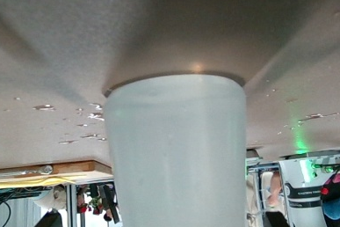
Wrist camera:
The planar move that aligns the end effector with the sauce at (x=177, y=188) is 0.7 cm to the right and 2.3 cm up.
